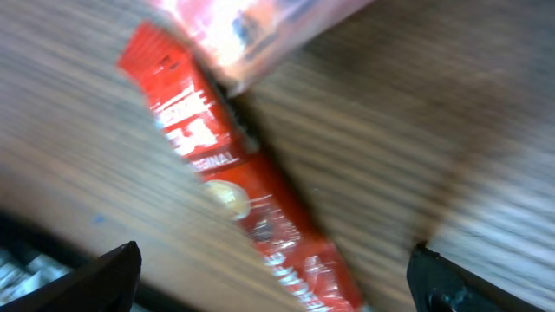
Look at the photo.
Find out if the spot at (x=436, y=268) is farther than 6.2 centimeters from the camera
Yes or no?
Yes.
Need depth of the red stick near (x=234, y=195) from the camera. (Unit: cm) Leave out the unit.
8.9
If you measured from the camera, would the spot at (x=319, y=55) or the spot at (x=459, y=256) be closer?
spot at (x=319, y=55)
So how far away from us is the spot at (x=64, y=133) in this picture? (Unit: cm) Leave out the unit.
13.2
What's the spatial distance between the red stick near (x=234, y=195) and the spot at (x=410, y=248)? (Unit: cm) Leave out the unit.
6.1
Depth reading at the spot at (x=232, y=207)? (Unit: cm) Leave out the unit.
9.3
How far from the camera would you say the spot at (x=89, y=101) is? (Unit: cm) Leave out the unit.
10.9
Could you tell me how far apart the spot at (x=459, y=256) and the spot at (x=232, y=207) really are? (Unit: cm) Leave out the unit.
7.4
